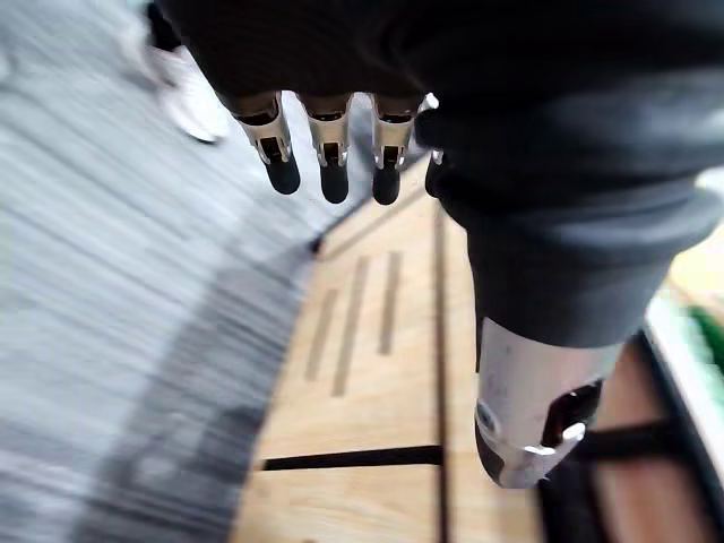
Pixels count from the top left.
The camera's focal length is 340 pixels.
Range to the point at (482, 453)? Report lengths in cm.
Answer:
10.3
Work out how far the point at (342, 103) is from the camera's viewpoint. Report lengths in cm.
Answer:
12.8
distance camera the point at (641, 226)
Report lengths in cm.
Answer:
5.4
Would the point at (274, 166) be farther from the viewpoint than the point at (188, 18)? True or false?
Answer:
True
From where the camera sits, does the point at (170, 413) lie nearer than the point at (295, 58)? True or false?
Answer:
False
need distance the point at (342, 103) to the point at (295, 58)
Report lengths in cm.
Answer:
5.5
